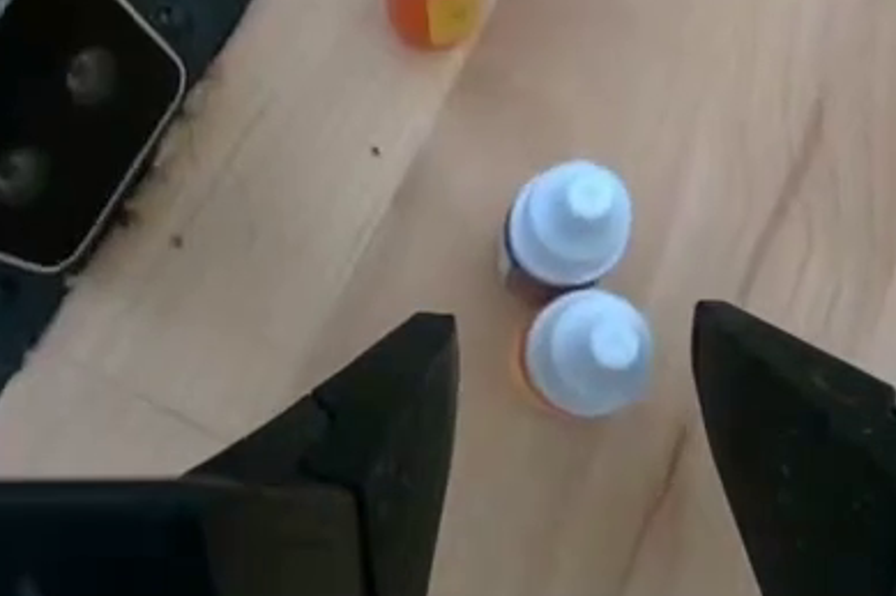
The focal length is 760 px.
Question: From fingertips to the small white-capped bottle @ [590, 348], what's the distance (centimeters)?
Answer: 1.5 cm.

